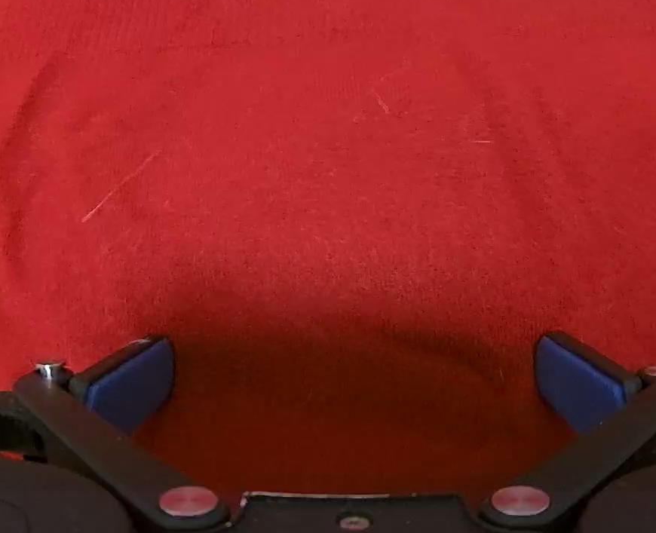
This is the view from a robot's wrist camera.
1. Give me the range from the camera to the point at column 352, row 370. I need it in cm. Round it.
~13 centimeters
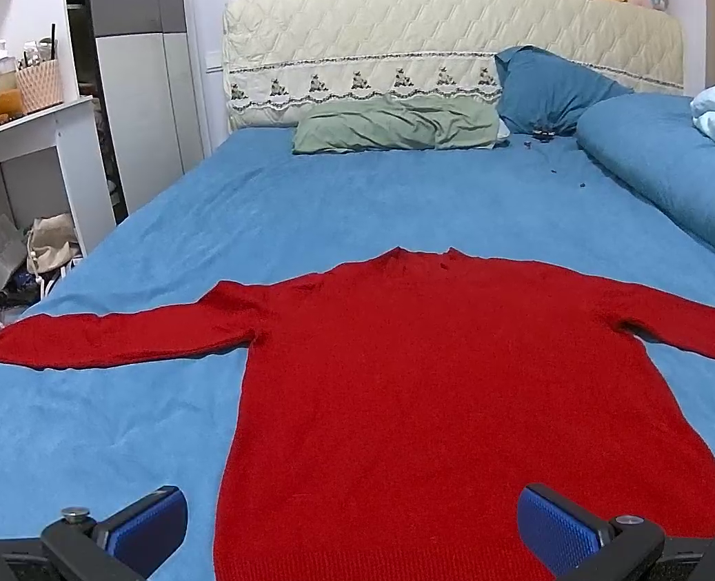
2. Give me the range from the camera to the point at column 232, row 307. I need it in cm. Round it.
~53 centimeters
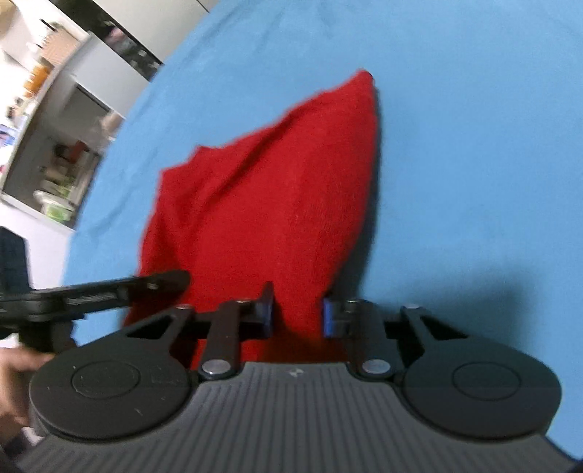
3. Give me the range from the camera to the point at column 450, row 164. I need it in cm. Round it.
~16 centimeters
